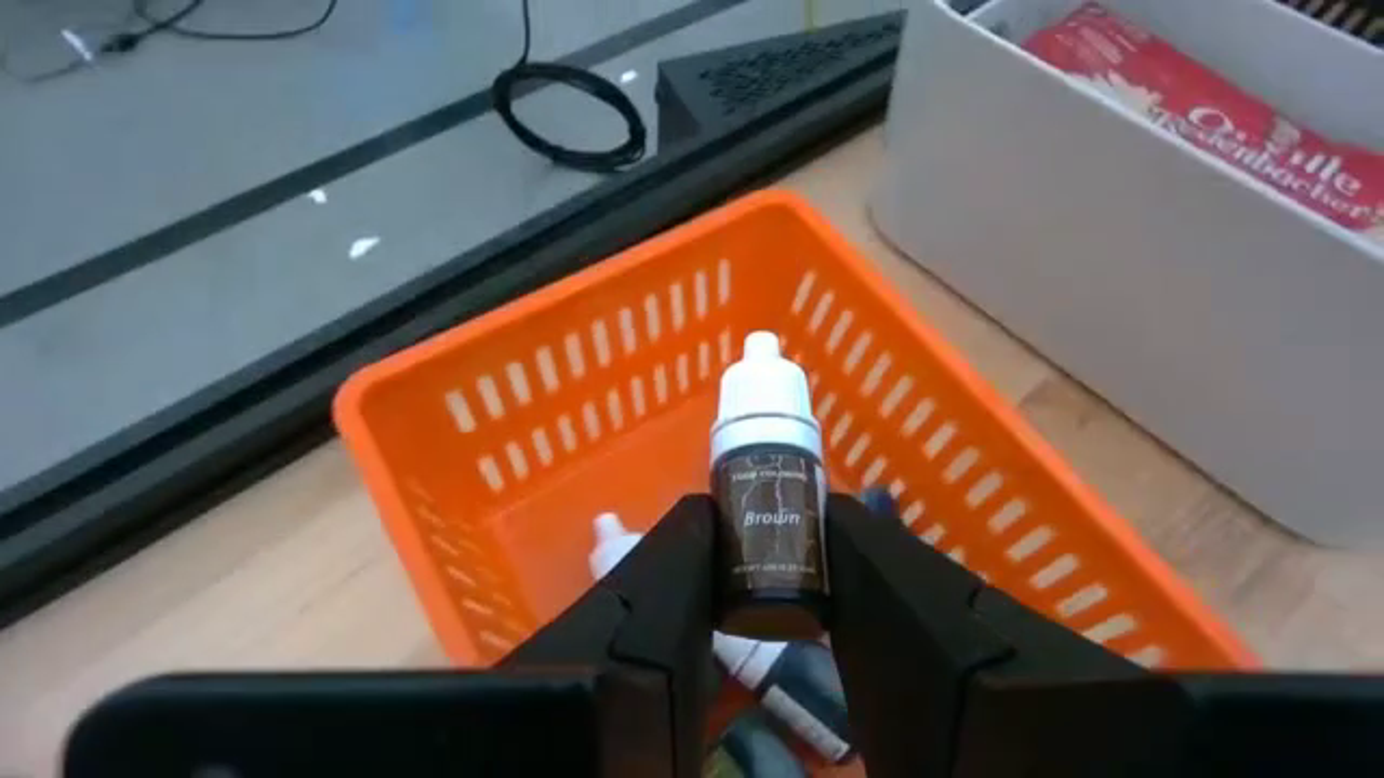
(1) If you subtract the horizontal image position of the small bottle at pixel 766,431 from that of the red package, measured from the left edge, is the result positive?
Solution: yes
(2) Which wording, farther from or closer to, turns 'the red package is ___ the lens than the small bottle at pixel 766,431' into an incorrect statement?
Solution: closer to
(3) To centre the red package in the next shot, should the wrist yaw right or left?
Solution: right
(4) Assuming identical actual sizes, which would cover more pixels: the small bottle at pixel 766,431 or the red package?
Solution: the small bottle
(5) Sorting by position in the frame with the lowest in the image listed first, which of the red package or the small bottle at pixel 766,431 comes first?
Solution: the small bottle
